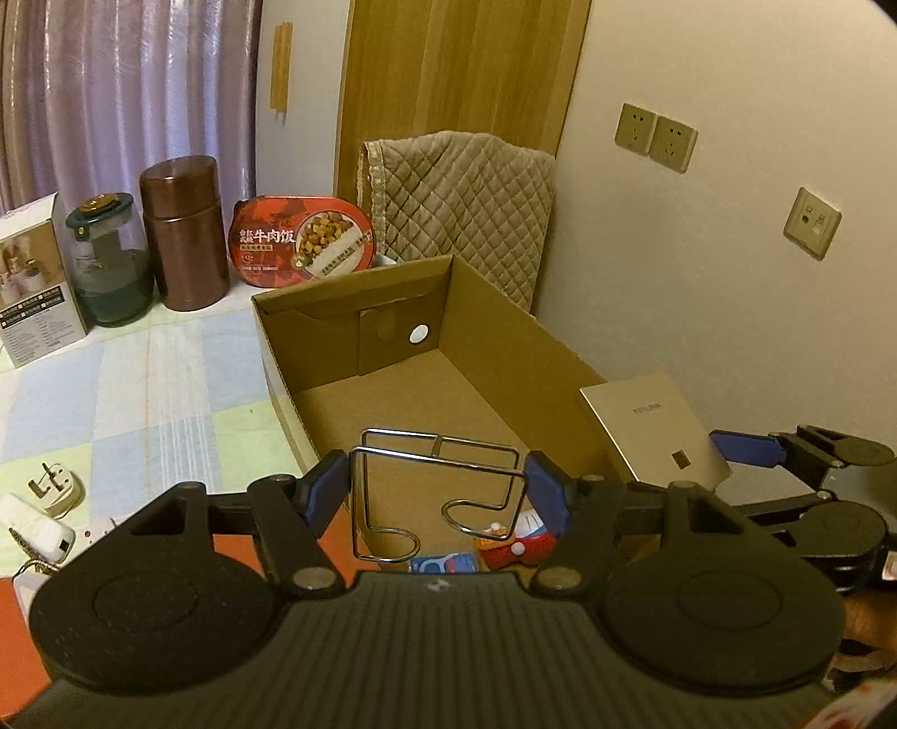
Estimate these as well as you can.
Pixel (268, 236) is 0.078 metres above the table.
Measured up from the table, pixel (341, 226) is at 0.095 metres.
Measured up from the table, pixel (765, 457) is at 0.191 metres.
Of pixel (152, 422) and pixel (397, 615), pixel (397, 615) is higher.
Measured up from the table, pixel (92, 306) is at 0.041 metres.
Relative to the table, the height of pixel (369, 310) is 0.090 metres.
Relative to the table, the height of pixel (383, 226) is 0.055 metres.
